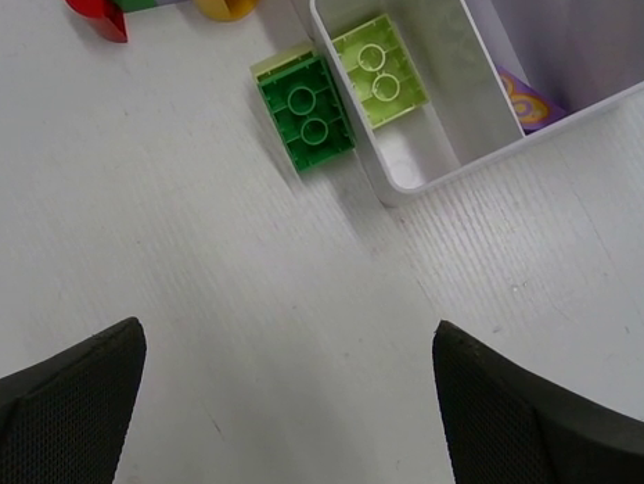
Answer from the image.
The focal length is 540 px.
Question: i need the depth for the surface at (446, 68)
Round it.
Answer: That's 0.24 m.

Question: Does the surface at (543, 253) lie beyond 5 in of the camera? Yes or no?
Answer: yes

